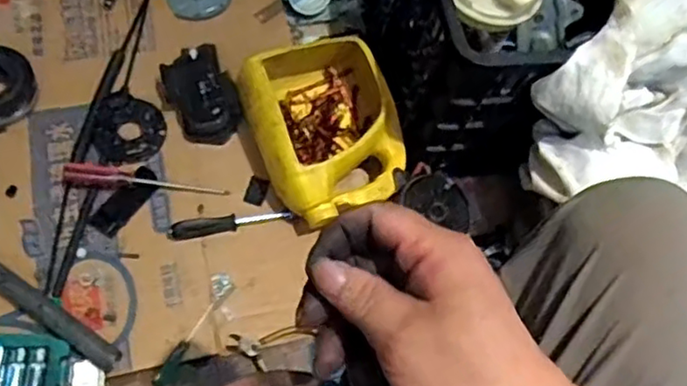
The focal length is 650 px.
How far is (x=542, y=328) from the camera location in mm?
390

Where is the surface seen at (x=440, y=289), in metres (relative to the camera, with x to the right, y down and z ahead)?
(0.041, 0.040, 0.272)

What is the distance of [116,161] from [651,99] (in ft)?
2.149

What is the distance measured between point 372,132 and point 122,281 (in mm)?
358

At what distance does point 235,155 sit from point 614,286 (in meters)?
0.600

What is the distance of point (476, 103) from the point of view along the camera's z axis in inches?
29.19

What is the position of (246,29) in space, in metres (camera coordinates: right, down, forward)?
(-0.145, -0.244, 0.970)

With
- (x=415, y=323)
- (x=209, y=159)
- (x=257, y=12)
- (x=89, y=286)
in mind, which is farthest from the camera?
(x=257, y=12)

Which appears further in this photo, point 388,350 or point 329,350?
point 329,350

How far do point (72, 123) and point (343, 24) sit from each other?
42.3 centimetres

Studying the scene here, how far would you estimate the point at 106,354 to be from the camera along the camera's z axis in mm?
728

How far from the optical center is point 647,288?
0.363 m

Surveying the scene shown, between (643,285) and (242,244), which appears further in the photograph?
(242,244)

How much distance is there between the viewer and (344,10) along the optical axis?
1015 mm

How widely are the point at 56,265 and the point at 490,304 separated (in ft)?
2.160

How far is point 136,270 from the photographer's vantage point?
2.613ft

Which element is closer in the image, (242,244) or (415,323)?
(415,323)

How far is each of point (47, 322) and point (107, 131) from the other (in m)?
0.265

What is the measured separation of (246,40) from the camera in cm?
96.1

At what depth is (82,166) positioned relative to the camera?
0.826 metres

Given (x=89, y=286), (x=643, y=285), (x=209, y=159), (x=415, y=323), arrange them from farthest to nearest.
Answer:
(x=209, y=159) → (x=89, y=286) → (x=643, y=285) → (x=415, y=323)

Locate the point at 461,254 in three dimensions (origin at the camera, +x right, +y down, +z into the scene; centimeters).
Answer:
(5.0, 2.6, 27.8)

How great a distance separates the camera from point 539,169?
0.755 m
